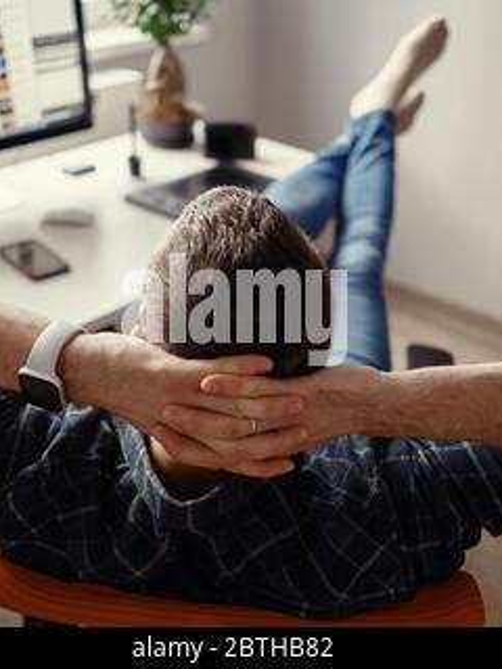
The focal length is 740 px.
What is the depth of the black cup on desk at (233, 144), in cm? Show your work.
Endpoints: (203, 139), (256, 139)
True size ≈ 12.3 cm
Size in pixels = 256 - 203 = 53 px
Distance = focal length * true size / size in pixels = 740 * 12.3 / 53 = 171.7 cm
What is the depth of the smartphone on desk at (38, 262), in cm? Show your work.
Endpoints: (0, 249), (70, 270)
True size ≈ 13.2 cm
Size in pixels = sqrt((70 - 0)^2 + (270 - 249)^2) = 73 px
Distance = focal length * true size / size in pixels = 740 * 13.2 / 73 = 133.8 cm
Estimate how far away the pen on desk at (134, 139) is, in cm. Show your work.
Endpoints: (135, 104), (134, 178)
True size ≈ 16.5 cm
Size in pixels = sqrt((135 - 134)^2 + (178 - 104)^2) = 74 px
Distance = focal length * true size / size in pixels = 740 * 16.5 / 74 = 165.0 cm
